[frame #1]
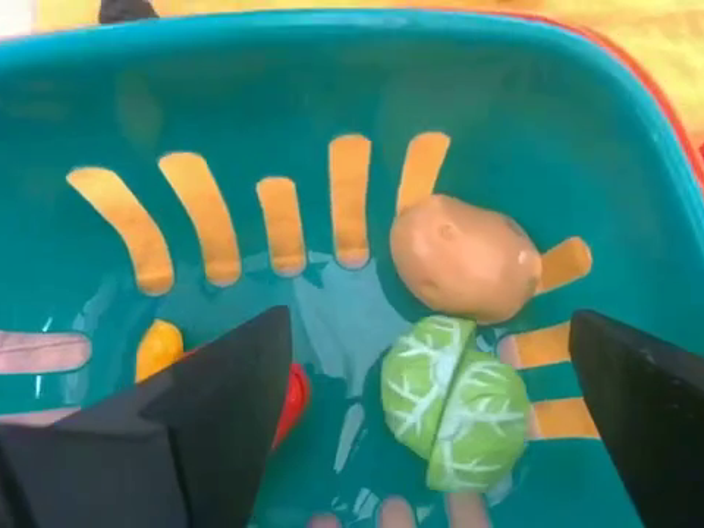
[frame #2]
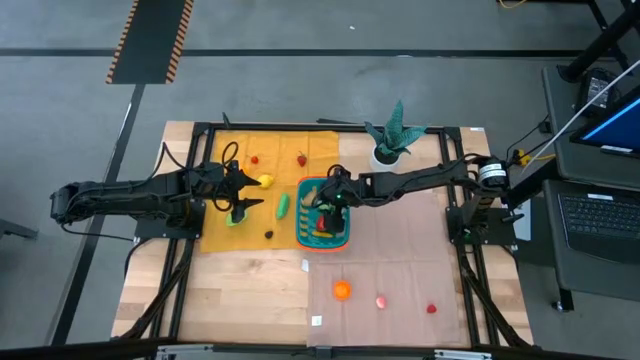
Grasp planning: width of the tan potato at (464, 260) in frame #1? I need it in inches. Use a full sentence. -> Side to side, the width of the tan potato at (464, 260) in frame #1 is about 1.6 inches.
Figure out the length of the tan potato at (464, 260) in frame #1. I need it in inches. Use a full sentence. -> The longest measurement of the tan potato at (464, 260) in frame #1 is around 2.4 inches.
